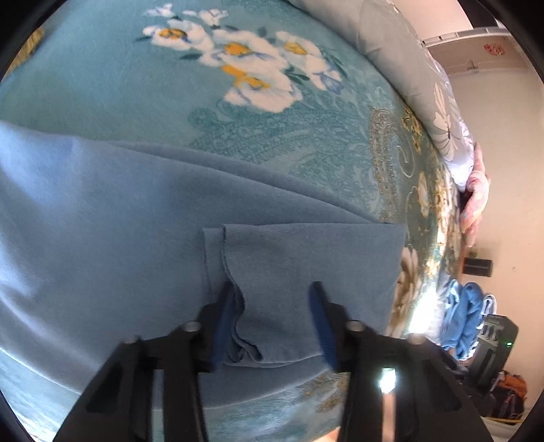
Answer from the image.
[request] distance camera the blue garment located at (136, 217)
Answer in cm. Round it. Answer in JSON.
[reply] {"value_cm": 10}
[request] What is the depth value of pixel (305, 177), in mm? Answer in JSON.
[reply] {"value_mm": 173}
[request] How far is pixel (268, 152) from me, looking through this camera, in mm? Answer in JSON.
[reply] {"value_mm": 155}
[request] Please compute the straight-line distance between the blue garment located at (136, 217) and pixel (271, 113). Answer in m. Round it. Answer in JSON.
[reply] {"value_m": 0.13}
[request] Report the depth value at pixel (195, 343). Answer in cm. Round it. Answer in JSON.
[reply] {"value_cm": 7}
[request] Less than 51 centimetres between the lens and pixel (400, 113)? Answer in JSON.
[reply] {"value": true}
